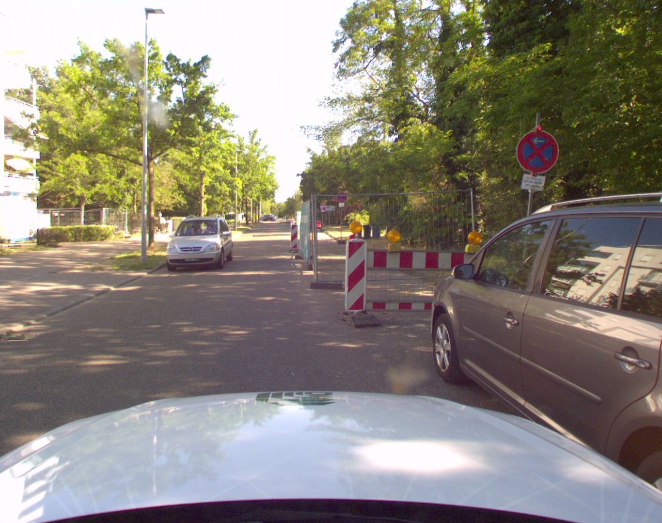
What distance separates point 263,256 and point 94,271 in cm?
666

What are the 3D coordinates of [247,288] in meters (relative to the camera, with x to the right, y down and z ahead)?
(-1.83, 0.56, 10.03)

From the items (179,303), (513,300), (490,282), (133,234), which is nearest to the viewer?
(513,300)

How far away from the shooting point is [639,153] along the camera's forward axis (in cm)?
699

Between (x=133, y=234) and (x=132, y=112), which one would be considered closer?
(x=132, y=112)

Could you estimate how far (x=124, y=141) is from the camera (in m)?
18.4

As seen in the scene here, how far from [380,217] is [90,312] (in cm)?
1887

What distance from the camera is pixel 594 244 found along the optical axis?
2.64m

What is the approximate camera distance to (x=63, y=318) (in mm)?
7280

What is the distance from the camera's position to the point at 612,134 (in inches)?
277

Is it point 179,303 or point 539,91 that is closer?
point 539,91

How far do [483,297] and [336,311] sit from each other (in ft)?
13.6

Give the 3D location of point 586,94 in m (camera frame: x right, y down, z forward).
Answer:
(3.58, -2.35, 6.83)

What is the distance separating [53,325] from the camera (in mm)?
6866

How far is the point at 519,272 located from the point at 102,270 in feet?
42.0

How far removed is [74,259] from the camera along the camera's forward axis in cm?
1596

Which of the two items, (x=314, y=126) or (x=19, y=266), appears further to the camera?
(x=314, y=126)

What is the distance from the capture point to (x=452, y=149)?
50.7ft

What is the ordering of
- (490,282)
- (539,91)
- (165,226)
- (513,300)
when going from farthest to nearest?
(165,226)
(539,91)
(490,282)
(513,300)

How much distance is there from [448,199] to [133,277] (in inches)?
384

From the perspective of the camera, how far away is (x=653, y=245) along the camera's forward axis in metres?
2.32

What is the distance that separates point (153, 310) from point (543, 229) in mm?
6453

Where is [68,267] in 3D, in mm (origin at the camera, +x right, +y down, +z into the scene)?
(-8023, 182, 13628)
